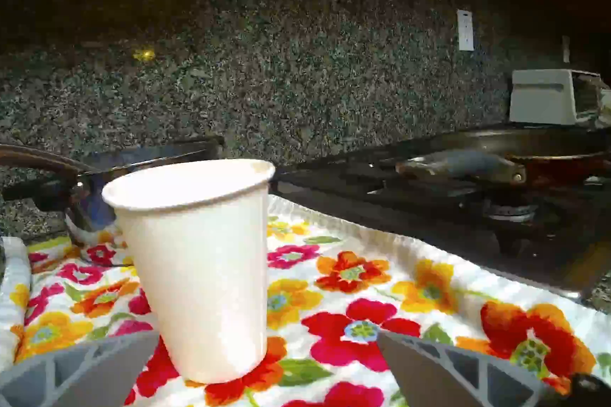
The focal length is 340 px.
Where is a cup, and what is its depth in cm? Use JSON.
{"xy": [201, 273], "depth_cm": 14.8}
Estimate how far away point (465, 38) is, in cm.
86.6
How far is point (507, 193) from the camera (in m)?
0.323
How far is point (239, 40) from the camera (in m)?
0.597
